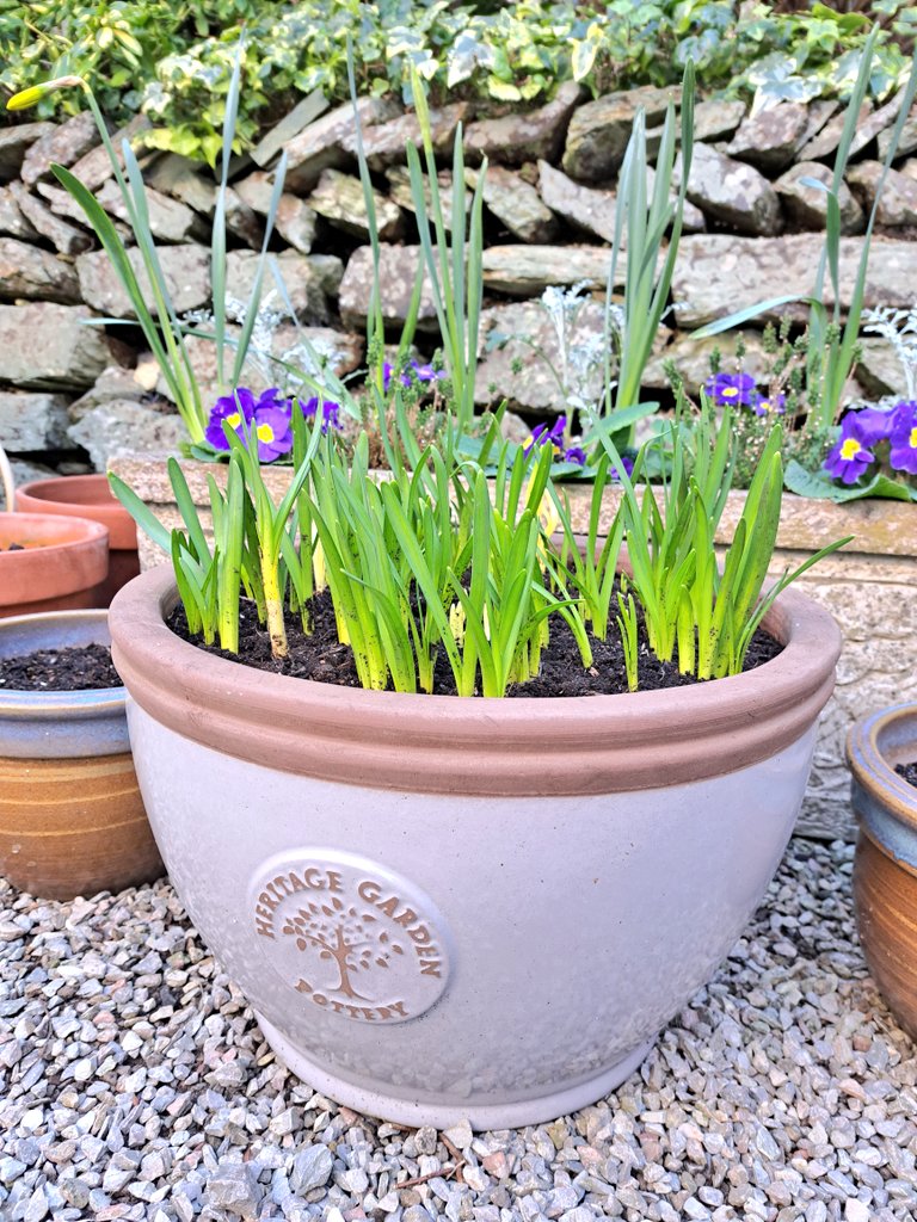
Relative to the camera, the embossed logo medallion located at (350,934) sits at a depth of 56.8 centimeters.
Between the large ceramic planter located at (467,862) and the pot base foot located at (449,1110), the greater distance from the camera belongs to the pot base foot.
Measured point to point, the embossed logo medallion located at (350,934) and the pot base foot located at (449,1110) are 17.9 centimeters apart.
